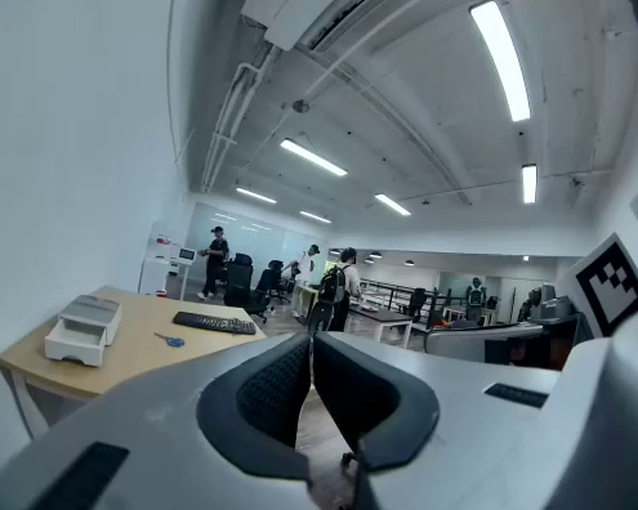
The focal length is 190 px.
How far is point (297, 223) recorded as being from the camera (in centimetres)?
566.2

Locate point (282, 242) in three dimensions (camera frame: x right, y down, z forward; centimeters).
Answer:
(-105.5, -35.3, 562.6)

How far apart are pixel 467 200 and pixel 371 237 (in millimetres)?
2688

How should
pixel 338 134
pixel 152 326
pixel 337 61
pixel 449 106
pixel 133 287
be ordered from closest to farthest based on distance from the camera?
1. pixel 152 326
2. pixel 337 61
3. pixel 133 287
4. pixel 449 106
5. pixel 338 134

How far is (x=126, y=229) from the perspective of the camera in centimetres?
107.1

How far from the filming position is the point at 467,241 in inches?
169.19

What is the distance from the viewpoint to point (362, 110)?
2.406m

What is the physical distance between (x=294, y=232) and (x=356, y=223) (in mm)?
1862

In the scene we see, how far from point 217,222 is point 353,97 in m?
4.383

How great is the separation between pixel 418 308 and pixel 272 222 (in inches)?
173.08

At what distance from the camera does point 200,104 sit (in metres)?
1.930

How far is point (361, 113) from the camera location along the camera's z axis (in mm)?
2495

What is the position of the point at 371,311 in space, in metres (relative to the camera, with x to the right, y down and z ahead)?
(0.684, 0.730, 2.470)

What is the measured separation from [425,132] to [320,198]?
3757mm

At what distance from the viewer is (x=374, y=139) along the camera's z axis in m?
3.039

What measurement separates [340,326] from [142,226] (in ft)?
8.074

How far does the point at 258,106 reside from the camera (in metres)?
2.625

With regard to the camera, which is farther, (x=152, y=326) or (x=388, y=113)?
(x=388, y=113)

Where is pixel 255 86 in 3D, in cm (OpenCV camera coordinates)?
(-59.0, -161.2, 142.4)

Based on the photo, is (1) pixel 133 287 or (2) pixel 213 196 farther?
(2) pixel 213 196

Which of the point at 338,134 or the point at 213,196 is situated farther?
the point at 213,196

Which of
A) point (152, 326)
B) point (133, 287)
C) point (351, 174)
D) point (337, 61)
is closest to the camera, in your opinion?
point (152, 326)

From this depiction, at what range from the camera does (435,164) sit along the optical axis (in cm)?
305.8
